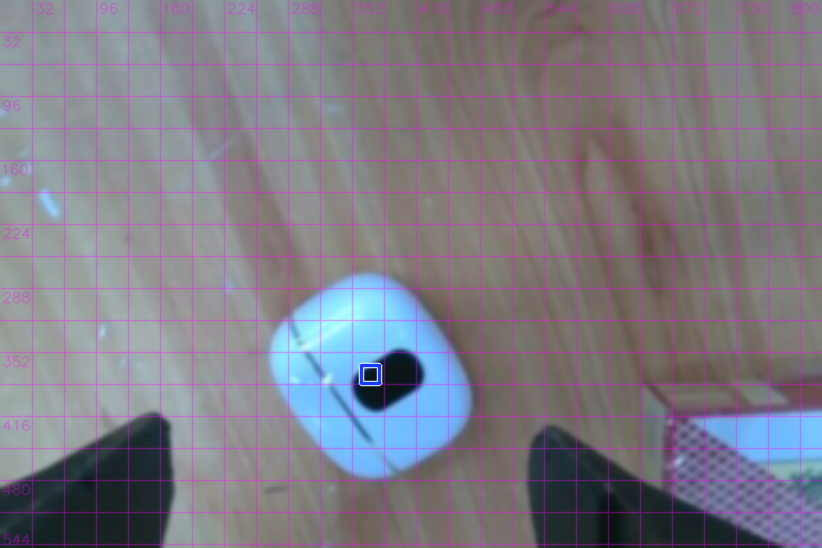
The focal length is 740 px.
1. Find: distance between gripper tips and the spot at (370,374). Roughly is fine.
0.04 m
